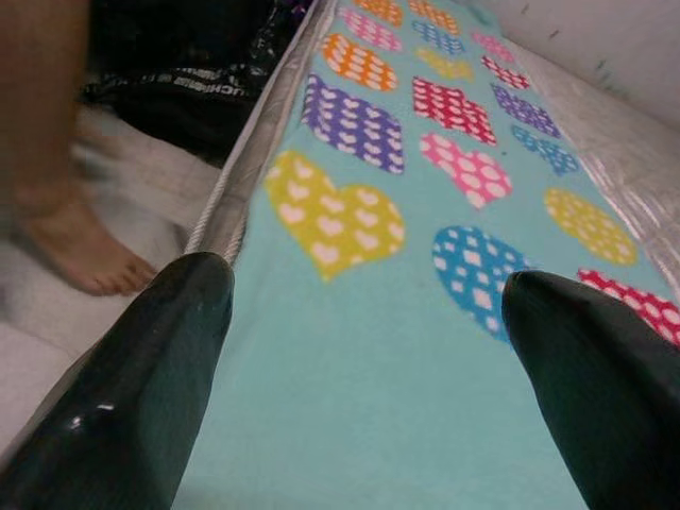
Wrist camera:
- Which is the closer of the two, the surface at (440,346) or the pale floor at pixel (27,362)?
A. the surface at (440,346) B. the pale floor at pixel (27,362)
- A
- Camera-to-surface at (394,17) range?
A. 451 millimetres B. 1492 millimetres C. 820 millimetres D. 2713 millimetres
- C
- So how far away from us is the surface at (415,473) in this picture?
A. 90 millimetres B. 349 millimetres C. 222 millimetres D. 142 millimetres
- C
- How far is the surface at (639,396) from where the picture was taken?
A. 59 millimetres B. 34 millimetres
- A
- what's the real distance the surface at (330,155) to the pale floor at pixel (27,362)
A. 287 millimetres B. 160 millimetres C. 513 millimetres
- C
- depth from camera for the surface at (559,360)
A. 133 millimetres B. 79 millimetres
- B
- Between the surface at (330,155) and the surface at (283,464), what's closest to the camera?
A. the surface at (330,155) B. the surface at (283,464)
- B
